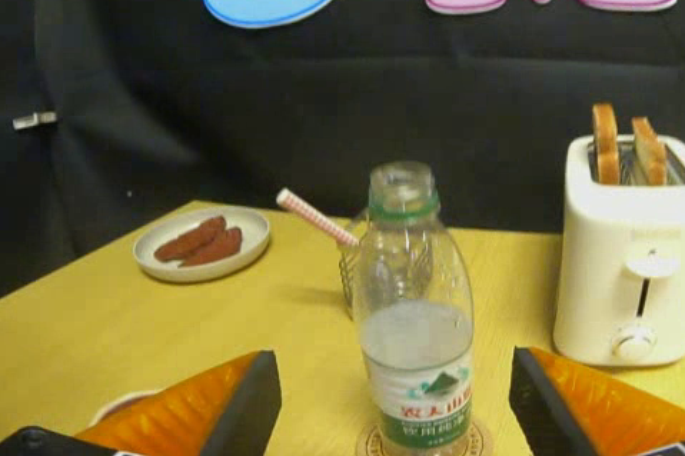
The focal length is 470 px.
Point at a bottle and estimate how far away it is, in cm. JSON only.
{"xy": [412, 288], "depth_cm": 18.5}
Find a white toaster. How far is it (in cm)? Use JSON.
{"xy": [641, 230], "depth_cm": 26.3}
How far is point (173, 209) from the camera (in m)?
0.882
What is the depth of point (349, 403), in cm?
31.5
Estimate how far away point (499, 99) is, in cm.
60.7
